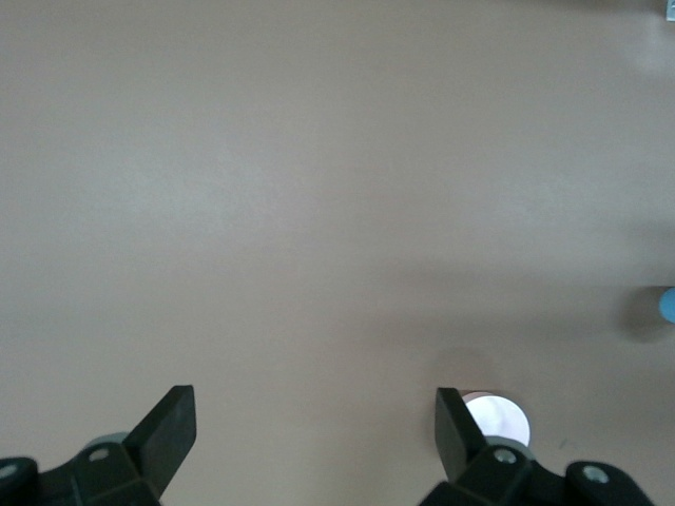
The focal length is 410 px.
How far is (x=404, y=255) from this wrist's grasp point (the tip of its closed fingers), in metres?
0.467

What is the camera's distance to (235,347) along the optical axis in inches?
24.40

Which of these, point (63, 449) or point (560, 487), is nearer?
point (560, 487)

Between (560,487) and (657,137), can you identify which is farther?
(657,137)

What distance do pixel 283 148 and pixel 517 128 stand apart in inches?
13.69

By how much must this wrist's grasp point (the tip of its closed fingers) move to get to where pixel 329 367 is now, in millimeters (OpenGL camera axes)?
(-7, -106, -460)

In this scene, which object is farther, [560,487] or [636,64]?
[636,64]

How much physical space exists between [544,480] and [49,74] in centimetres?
74.7

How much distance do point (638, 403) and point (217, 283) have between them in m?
0.681

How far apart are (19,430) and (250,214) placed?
0.488 meters

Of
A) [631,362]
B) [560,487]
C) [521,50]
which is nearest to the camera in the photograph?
[560,487]

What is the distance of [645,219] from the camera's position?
24.24 inches

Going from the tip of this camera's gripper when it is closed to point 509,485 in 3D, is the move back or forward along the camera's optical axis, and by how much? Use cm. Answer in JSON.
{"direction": "back", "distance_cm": 7.1}

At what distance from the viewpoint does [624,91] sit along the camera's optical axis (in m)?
0.601

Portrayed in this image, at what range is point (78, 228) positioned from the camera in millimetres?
602

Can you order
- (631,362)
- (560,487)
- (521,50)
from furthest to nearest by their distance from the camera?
(631,362), (521,50), (560,487)

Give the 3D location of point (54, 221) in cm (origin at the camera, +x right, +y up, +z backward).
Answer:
(-42.5, 5.3, -60.0)

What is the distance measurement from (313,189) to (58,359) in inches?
18.37

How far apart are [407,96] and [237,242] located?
330 millimetres

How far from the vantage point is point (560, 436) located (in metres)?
0.640

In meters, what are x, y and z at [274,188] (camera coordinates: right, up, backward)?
(-0.097, 0.102, -0.603)

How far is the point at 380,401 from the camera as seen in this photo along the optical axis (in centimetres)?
63.0

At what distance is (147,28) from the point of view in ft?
1.911

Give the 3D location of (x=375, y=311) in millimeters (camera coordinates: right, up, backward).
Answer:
(53, -82, -619)

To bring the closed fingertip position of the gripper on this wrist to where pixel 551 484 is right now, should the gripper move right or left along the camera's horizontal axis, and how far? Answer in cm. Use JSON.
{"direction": "right", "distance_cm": 6.3}

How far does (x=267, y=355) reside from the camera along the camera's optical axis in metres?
0.622

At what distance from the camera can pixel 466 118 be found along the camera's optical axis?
60.1 centimetres
